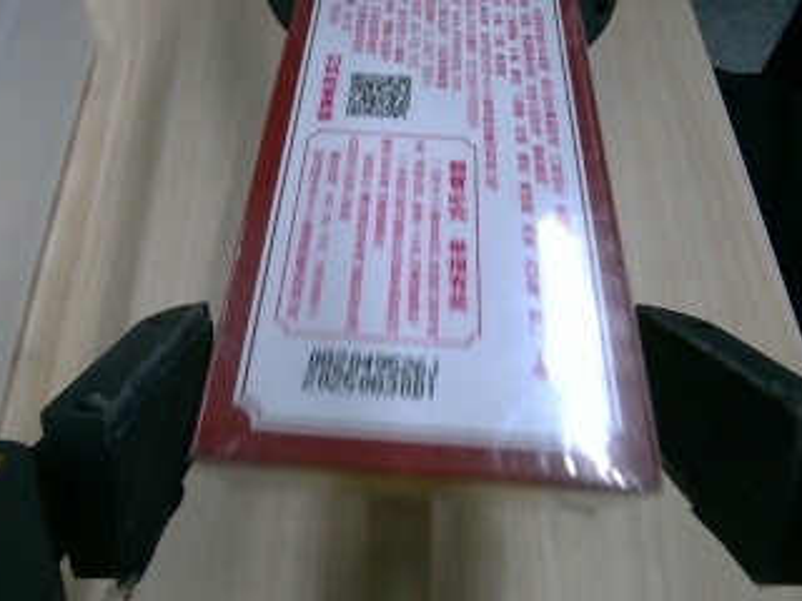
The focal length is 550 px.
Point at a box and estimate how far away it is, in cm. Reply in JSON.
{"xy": [427, 359], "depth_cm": 8.2}
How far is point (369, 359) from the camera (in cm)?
8.2
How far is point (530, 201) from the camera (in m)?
0.09
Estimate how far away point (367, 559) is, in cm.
13.5
